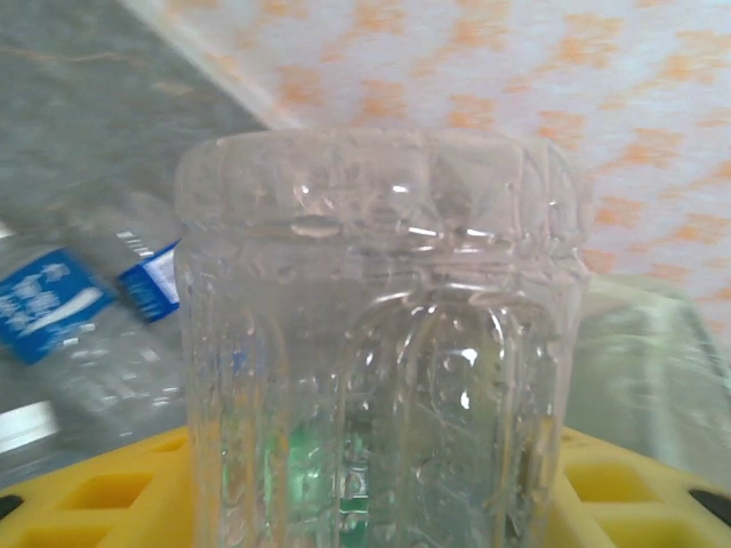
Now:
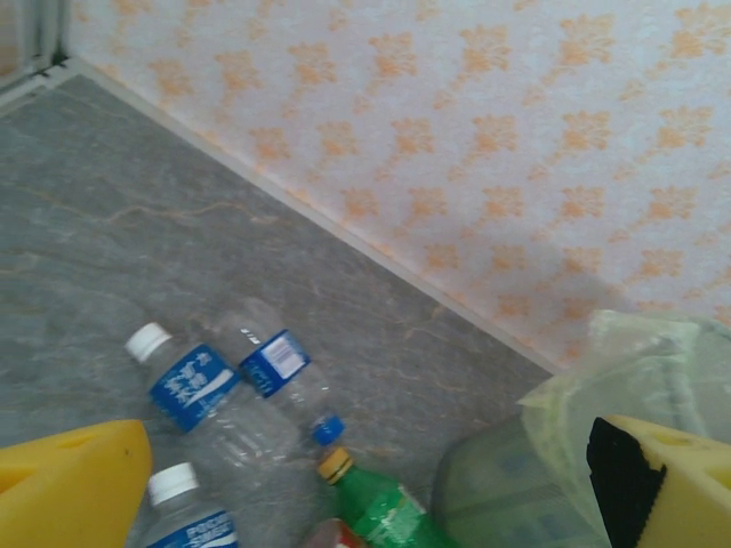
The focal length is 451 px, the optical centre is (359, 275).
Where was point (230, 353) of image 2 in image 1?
[105, 260]
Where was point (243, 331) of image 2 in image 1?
[122, 236]
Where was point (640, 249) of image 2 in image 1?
[603, 192]
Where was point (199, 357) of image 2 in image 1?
[47, 270]
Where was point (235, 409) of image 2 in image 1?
[101, 341]
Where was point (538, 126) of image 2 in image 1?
[534, 21]
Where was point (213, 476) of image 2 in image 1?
[72, 416]
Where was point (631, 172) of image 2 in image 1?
[621, 102]
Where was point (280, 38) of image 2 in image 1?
out of view
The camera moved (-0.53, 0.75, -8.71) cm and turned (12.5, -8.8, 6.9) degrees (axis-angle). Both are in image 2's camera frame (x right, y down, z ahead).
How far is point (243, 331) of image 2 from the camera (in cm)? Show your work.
Same point in image 1: (122, 236)
Lens distortion: small
With the camera's turn undone = (122, 236) rotated by (-12.5, 8.8, -6.9) degrees = (205, 357)
Parallax in x = 205 - 243 = -38 px
Pixels from centre = 205 - 359 = -154 px
Depth = (focal length * move right - pixels from centre * move ahead) / parallax = (451 * (-0.53) - (-154) * (-8.71)) / (-38) = (-239.03 - 1341.34) / (-38) = -1580.37 / (-38) = 41.6 cm
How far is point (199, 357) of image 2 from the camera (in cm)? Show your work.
Same point in image 1: (47, 270)
Lens distortion: small
With the camera's turn undone = (47, 270) rotated by (-12.5, 8.8, -6.9) degrees = (140, 398)
Parallax in x = 140 - 199 = -59 px
Pixels from centre = 140 - 359 = -219 px
Depth = (focal length * move right - pixels from centre * move ahead) / parallax = (451 * (-0.53) - (-219) * (-8.71)) / (-59) = (-239.03 - 1907.49) / (-59) = -2146.52 / (-59) = 36.4 cm
